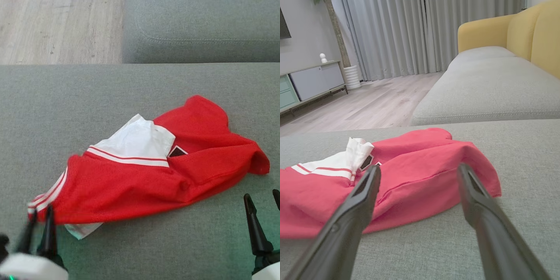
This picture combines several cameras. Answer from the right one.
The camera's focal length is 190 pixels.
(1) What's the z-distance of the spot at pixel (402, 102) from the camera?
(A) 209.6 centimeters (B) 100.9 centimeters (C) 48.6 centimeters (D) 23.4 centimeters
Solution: (A) 209.6 centimeters
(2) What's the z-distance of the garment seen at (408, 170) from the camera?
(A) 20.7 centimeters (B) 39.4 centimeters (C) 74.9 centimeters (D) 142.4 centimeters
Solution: (A) 20.7 centimeters
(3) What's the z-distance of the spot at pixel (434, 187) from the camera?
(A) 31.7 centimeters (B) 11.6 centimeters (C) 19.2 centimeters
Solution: (C) 19.2 centimeters
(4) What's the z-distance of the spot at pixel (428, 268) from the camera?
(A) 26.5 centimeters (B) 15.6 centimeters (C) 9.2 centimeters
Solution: (B) 15.6 centimeters
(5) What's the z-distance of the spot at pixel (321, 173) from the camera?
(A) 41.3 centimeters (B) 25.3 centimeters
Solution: (B) 25.3 centimeters
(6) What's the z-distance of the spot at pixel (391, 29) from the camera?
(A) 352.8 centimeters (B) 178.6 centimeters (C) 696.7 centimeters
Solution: (A) 352.8 centimeters
